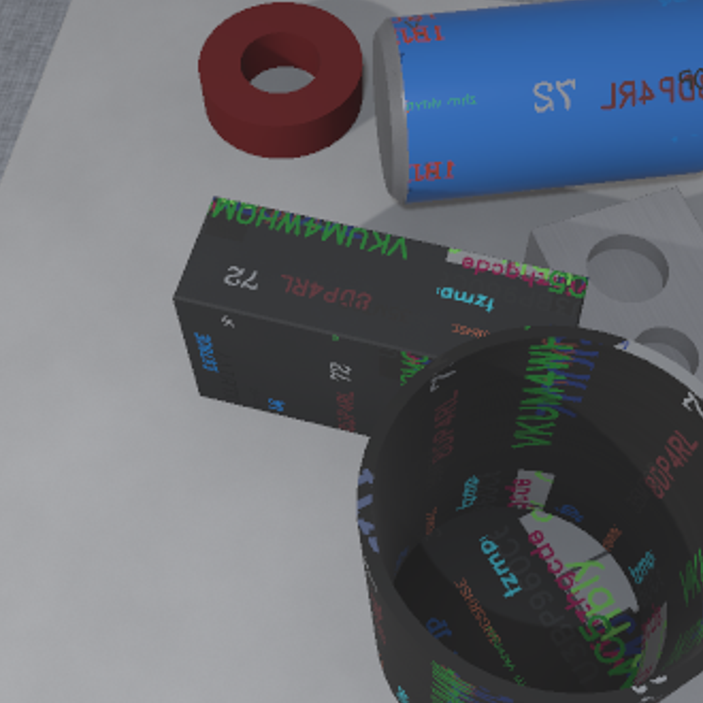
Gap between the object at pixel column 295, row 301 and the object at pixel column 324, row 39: 0.070 m
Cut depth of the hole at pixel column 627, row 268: 0.009 m
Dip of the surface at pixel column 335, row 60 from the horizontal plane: 0°
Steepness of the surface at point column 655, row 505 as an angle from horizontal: 87°
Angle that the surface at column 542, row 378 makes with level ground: 87°
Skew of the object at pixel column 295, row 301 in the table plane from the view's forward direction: 74°
